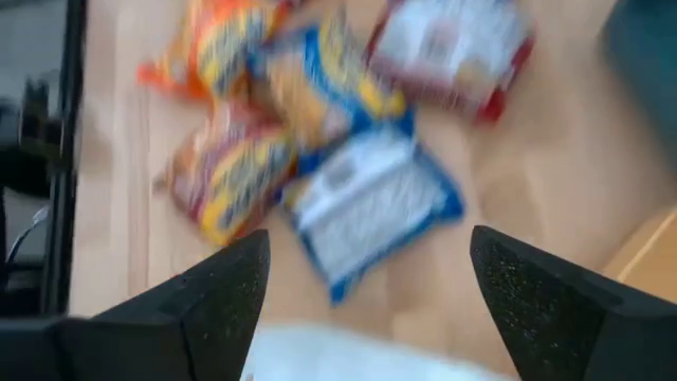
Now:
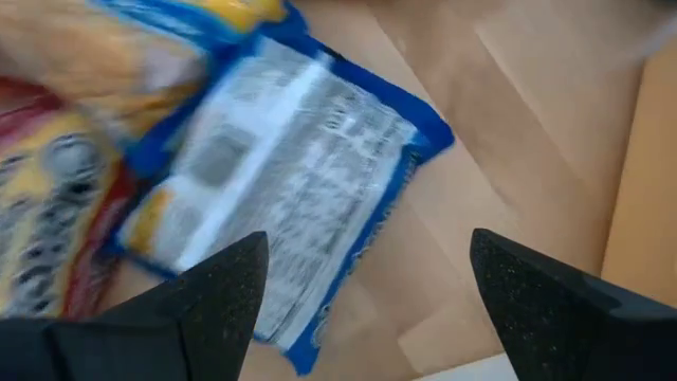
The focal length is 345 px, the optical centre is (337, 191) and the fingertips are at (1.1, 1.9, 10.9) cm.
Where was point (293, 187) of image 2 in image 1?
[368, 204]
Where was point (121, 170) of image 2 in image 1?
[294, 164]
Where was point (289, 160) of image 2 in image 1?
[374, 190]
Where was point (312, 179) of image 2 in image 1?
[382, 204]
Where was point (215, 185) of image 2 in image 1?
[332, 188]
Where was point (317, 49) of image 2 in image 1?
[413, 141]
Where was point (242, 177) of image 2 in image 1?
[347, 190]
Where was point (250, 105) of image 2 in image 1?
[366, 156]
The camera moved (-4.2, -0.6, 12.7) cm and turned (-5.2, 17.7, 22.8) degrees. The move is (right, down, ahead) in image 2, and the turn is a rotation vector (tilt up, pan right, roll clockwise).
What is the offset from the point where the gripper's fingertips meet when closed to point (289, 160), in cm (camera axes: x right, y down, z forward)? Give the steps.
Same point in image 1: (374, 190)
Lens distortion: small
With the camera's turn undone = (374, 190) rotated by (5.2, -17.7, -22.8) degrees = (259, 166)
Shift in x = 259 - 289 = -30 px
Pixels from centre = 259 - 337 = -78 px
Depth = (focal length * move right - pixels from centre * move ahead) / shift = (345 * (-4.2) - (-78) * 12.7) / (-30) = (-1449 - (-990.6)) / (-30) = -458.4 / (-30) = 15.3 cm
Right of the camera = (x - centre x) * depth / focal length = (289 - 337) * 15.3 / 345 = -2.1 cm
Down from the camera = (y - centre y) * depth / focal length = (160 - 191) * 15.3 / 345 = -1.4 cm
From the fingertips = (right, down, depth) - fingertips = (-2.1, -1.4, 15.3) - (1.1, 1.9, 10.9) = (-3.2, -3.3, 4.4) cm
Between the fingers? no
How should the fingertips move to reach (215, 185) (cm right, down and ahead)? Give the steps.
Same point in image 1: (332, 188)
Lens distortion: small
With the camera's turn undone = (332, 188) rotated by (5.2, -17.7, -22.8) degrees = (217, 180)
Shift in y = 180 - 185 = -5 px, too small to triangulate
Depth: about 14.5 cm
Right of the camera = (x - centre x) * depth / focal length = (215 - 337) * 14.5 / 345 = -5.1 cm
Down from the camera = (y - centre y) * depth / focal length = (185 - 191) * 14.5 / 345 = -0.3 cm
From the fingertips = (right, down, depth) - fingertips = (-5.1, -0.3, 14.5) - (1.1, 1.9, 10.9) = (-6.2, -2.2, 3.6) cm
Between the fingers? no
